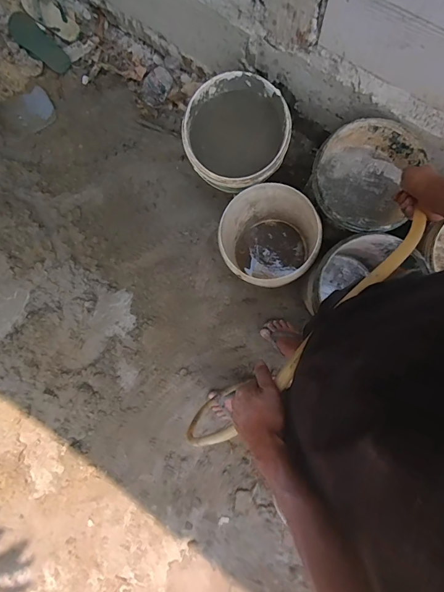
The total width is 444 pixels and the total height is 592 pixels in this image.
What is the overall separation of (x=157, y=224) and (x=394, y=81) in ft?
2.883

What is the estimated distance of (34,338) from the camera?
132.7 centimetres

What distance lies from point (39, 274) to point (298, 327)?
3.156ft

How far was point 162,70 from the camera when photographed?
4.430 feet

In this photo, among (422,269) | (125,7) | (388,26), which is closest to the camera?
(388,26)

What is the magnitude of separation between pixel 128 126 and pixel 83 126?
0.184m

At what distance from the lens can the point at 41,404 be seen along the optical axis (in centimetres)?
135.0

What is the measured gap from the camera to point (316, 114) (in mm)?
1174

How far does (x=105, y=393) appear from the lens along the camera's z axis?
1382 millimetres

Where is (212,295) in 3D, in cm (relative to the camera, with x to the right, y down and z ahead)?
(-3.7, -0.3, 140.6)

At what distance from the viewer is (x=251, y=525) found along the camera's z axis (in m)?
1.386

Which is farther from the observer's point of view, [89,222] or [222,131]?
[89,222]

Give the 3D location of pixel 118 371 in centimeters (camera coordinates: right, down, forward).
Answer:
(-39.1, 28.6, 138.2)

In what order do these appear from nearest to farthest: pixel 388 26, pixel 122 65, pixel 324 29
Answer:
pixel 388 26 < pixel 324 29 < pixel 122 65

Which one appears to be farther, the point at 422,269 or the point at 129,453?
the point at 129,453

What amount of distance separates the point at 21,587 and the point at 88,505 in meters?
0.400

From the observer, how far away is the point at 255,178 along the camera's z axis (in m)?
1.065

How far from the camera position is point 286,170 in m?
1.375

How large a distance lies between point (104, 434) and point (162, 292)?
58.5 cm

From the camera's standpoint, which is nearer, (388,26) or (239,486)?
(388,26)

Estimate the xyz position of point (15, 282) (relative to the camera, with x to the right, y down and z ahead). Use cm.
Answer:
(-75.7, -5.0, 132.1)

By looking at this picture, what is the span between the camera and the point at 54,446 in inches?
54.65

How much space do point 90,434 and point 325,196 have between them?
3.931 feet
